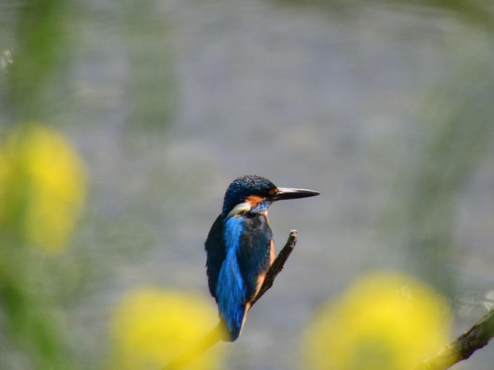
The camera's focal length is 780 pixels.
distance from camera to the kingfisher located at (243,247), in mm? about 619 mm
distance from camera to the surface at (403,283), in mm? about 400 mm
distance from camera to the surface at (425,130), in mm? about 414 mm
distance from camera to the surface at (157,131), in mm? about 437 mm
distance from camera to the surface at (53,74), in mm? about 442 mm
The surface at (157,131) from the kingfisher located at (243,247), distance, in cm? about 20.5 cm
